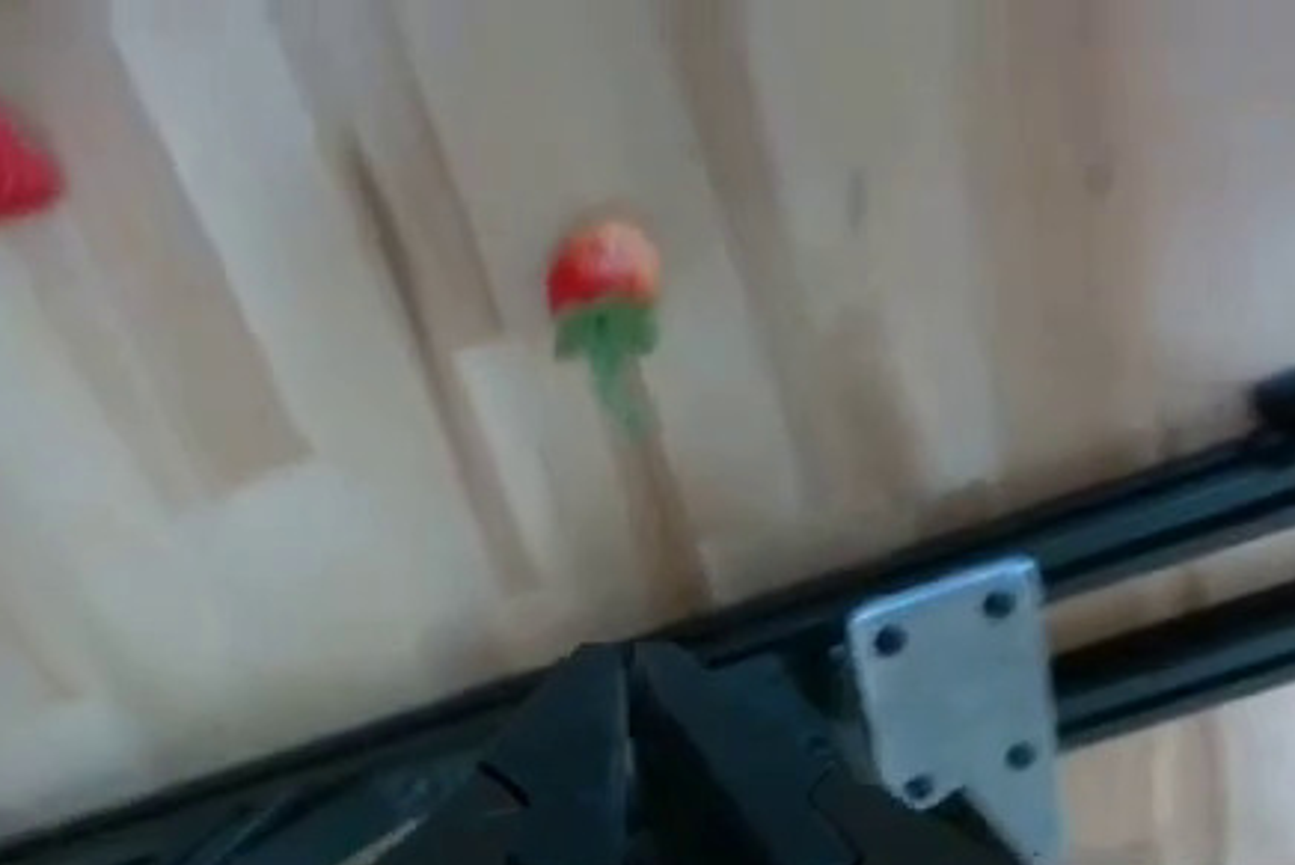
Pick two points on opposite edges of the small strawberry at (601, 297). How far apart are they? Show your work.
Actual size ≈ 4.0 cm
Edges: (595, 384), (608, 221)
Size in the image = √((608 - 595)² + (384 - 221)²) = 164 px
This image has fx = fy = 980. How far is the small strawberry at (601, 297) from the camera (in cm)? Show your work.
Distance = focal length · actual size / size in the image = 980 · 4.0 / 164 = 23.9 cm
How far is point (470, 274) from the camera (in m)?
0.234
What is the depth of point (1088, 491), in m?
0.270
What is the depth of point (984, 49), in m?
0.221
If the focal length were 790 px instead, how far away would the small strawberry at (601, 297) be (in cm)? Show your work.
Distance = focal length · actual size / size in the image = 790 · 4.0 / 164 = 19.3 cm
